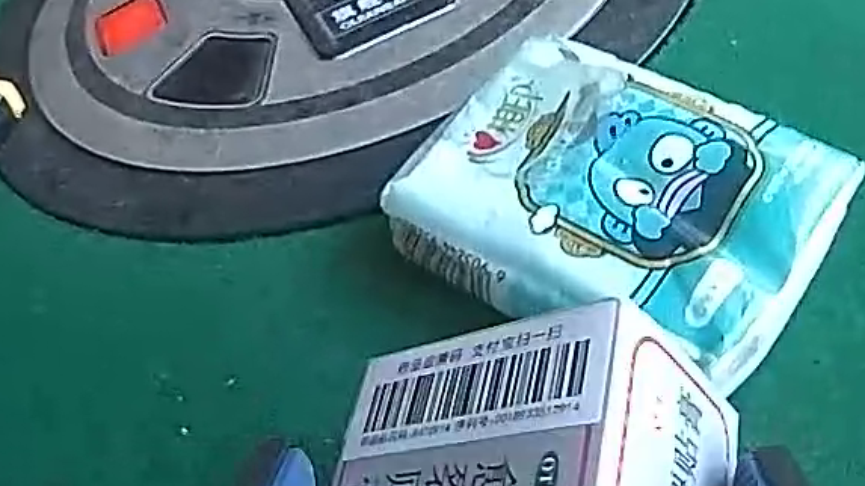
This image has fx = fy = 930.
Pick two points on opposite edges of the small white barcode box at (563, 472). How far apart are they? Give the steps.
Physical size ≈ 5.0 cm
Edges: (337, 472), (729, 472)
Size in the image = 729 - 337 = 392 px
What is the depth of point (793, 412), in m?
0.150
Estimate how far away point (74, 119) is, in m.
0.226
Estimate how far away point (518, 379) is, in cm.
11.0
